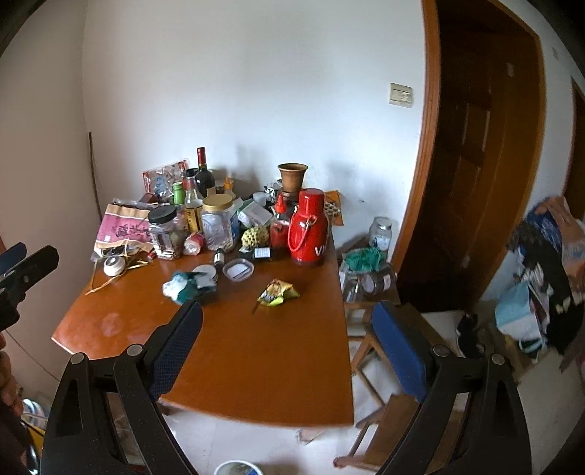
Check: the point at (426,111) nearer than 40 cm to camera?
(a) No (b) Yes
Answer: a
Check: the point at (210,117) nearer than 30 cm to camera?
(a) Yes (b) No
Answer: b
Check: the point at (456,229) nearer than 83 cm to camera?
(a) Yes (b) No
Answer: b
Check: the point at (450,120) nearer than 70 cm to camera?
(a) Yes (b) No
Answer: b
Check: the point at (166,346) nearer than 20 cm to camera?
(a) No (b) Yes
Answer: b
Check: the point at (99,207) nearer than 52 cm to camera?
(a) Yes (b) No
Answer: b
